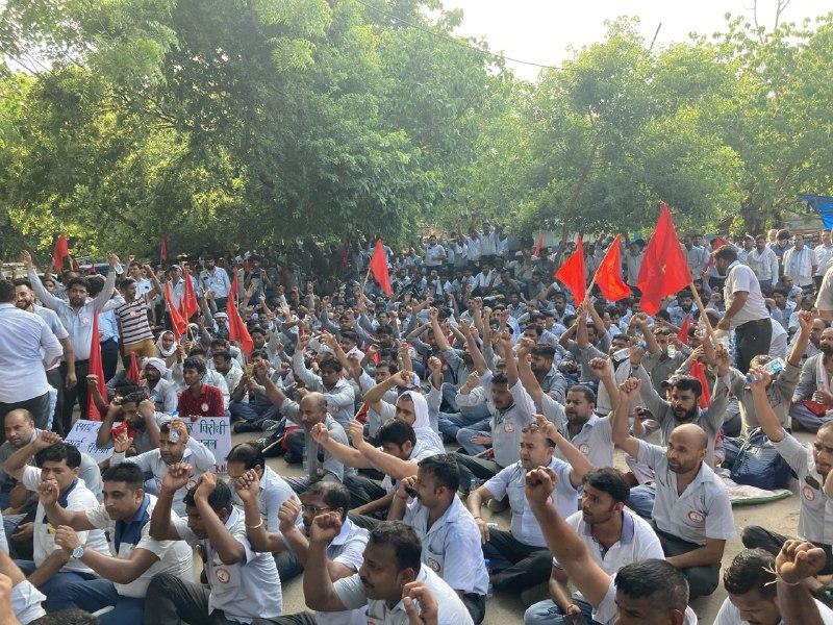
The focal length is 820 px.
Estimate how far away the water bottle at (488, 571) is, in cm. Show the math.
Edges: (486, 557), (491, 594)
True size across the line of sight ≈ 22.7 cm
Apparent size = √((491 − 486)² + (594 − 557)²) = 37 px
Depth = focal length × true size ÷ apparent size = 820 × 22.7 ÷ 37 = 503.1 cm
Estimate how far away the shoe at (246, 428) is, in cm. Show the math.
Edges: (231, 427), (259, 425)
True size across the line of sight ≈ 31.6 cm
Apparent size = √((259 − 231)² + (427 − 425)²) = 28 px
Depth = focal length × true size ÷ apparent size = 820 × 31.6 ÷ 28 = 925.4 cm
